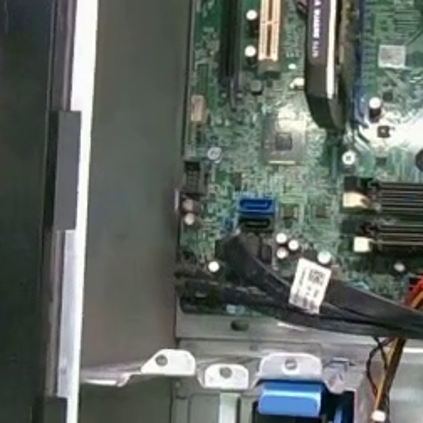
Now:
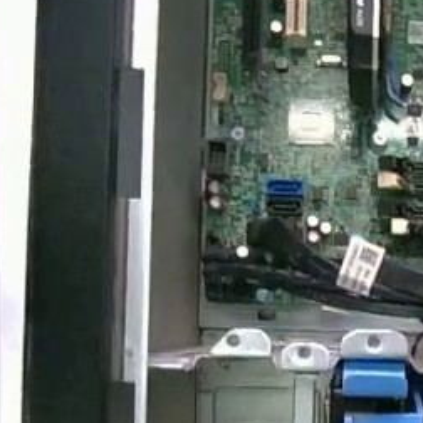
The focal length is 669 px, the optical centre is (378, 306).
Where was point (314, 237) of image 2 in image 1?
[282, 254]
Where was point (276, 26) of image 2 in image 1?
[250, 50]
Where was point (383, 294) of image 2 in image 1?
[332, 313]
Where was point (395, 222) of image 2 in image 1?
[357, 240]
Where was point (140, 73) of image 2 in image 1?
[77, 115]
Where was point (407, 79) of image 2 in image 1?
[374, 102]
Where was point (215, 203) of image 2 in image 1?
[189, 220]
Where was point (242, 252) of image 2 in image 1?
[214, 267]
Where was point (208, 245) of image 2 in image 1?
[182, 260]
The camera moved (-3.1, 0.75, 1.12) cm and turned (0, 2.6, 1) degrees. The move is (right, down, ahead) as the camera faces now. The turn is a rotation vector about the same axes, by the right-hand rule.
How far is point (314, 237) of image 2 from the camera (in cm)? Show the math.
In image 1: (282, 254)
Lens distortion: small
Corrected for the turn = (282, 254) rotated by (0, -2.6, -1) degrees = (250, 256)
Shift in x = 250 - 314 = -64 px
Pixels from centre = 250 - 378 = -128 px
Depth = (focal length × move right - pixels from centre × move ahead) / shift = (669 × (-3.1) - (-128) × 1.12) / (-64) = (-2073.9 - (-143.36)) / (-64) = -1930.54 / (-64) = 30.2 cm
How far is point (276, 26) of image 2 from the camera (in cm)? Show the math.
In image 1: (250, 50)
Lens distortion: small
Corrected for the turn = (250, 50) rotated by (0, -2.6, -1) degrees = (214, 50)
Shift in x = 214 - 276 = -62 px
Pixels from centre = 214 - 378 = -164 px
Depth = (focal length × move right - pixels from centre × move ahead) / shift = (669 × (-3.1) - (-164) × 1.12) / (-62) = (-2073.9 - (-183.68)) / (-62) = -1890.22 / (-62) = 30.5 cm
